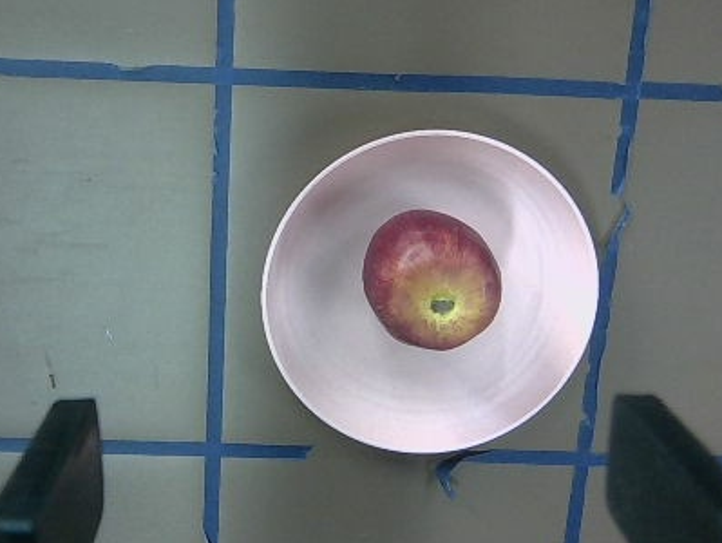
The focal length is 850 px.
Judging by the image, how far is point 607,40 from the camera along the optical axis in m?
0.491

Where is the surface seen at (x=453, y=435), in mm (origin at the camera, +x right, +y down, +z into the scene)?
(55, 99, 529)

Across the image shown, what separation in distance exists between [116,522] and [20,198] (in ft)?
0.720

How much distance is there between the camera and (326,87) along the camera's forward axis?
1.581ft

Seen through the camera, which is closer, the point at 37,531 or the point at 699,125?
the point at 37,531

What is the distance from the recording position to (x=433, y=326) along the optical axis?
1.473 ft

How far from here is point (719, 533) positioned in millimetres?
114

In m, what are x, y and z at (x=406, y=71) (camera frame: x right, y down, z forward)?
(0.026, -0.115, 0.484)

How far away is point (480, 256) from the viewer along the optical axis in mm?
448

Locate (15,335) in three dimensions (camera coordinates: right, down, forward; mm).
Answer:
(-211, 40, 506)

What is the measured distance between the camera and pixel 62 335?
50.9cm

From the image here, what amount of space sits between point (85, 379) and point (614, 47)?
1.221ft

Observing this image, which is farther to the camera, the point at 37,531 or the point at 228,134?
the point at 228,134

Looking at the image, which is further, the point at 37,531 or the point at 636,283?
the point at 636,283

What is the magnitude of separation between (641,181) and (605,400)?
0.141 metres

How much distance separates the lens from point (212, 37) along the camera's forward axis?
0.467 metres

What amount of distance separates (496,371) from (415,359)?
51 millimetres

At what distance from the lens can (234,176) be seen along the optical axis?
1.612 feet

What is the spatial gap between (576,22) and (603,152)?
0.078m

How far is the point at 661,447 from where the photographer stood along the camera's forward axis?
0.131 m

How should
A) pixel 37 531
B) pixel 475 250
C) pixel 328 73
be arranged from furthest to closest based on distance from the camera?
pixel 328 73 → pixel 475 250 → pixel 37 531

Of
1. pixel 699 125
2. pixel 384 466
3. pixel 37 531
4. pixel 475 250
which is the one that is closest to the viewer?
pixel 37 531

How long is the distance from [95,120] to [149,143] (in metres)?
0.034
